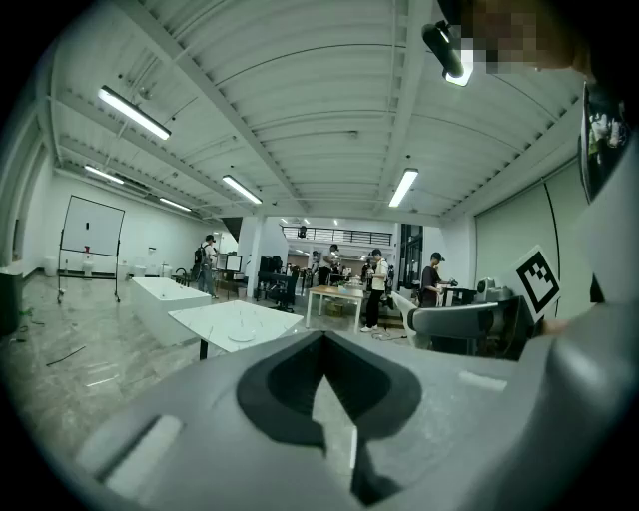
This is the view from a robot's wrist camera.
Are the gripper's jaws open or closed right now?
Partly open

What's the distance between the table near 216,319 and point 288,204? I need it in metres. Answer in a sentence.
Measured in 3D, the distance from the table near 216,319 to point 288,204 is 3.97 m.

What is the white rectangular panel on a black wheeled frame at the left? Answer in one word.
Whiteboard

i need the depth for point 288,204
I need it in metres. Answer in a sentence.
Point 288,204 appears at a camera distance of 4.25 m.

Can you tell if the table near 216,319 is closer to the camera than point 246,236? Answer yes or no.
Yes.

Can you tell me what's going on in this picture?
A fisheye view over a gripper shows a large room with a white ceiling, tables, strip lights and several people standing in the background.

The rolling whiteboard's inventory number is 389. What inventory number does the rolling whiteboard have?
Number 389

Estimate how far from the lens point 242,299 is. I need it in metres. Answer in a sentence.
Measured from the camera, point 242,299 is 4.02 m away.

